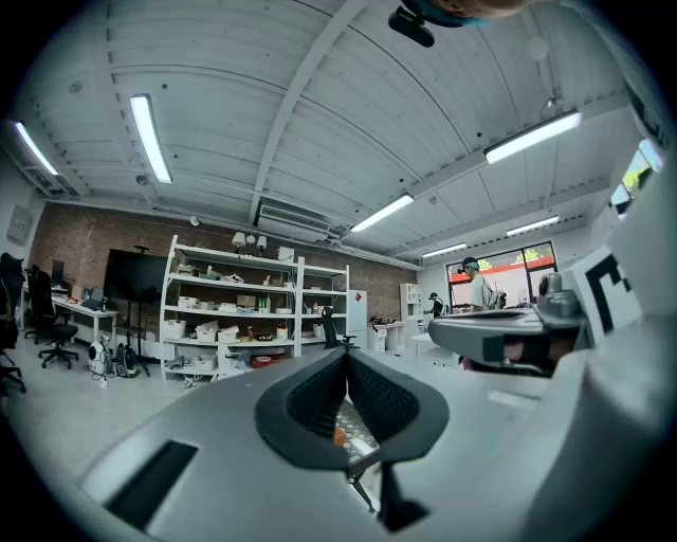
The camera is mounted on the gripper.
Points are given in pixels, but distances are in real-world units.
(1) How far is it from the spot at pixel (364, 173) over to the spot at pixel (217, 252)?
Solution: 2.31m
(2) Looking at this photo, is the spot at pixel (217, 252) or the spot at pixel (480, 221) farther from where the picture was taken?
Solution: the spot at pixel (480, 221)
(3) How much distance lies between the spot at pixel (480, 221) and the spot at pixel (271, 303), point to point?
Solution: 4.52m
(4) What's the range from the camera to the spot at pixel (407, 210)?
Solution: 2.67m
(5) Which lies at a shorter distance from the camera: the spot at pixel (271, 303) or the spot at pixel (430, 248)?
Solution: the spot at pixel (271, 303)
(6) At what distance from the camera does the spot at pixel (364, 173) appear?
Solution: 1.92m
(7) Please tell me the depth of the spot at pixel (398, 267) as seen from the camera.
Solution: 5.06m
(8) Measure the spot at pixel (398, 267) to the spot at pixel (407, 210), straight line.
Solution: 2.69m
